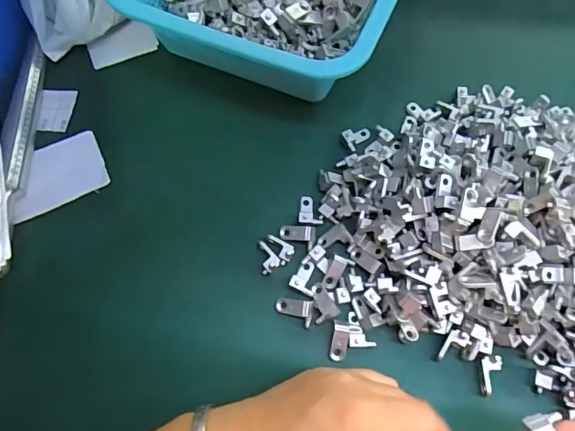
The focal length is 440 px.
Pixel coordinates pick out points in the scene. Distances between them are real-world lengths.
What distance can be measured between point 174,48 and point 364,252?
0.221m

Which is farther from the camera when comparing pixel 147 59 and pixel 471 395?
pixel 147 59

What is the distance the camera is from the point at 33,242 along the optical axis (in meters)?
0.307

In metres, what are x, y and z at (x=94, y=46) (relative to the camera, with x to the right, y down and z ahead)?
(-0.158, -0.138, 0.364)

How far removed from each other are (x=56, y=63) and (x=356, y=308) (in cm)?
29.6

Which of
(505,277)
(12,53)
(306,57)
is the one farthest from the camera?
(12,53)

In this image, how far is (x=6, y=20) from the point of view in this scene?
332 millimetres

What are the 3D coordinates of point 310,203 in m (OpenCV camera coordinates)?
(0.017, -0.009, 0.319)

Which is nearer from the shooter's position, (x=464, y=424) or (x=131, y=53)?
(x=464, y=424)

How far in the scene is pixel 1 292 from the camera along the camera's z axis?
0.977 ft

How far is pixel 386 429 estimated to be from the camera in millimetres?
206

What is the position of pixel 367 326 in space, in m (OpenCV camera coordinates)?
(0.051, 0.071, 0.283)

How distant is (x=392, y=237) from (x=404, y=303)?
4.2 cm

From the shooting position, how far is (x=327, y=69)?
0.289 metres

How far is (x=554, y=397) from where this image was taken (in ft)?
0.886

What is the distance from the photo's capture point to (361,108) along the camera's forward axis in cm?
34.9

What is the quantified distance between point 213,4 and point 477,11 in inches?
9.91

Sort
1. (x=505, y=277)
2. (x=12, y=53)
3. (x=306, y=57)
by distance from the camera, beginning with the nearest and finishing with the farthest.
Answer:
(x=505, y=277) < (x=306, y=57) < (x=12, y=53)

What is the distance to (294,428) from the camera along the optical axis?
0.208m

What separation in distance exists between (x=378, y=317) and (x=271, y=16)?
20.3 cm

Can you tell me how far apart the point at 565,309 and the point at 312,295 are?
154 millimetres

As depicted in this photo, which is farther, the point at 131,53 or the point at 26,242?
the point at 131,53

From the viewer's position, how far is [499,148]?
12.06 inches
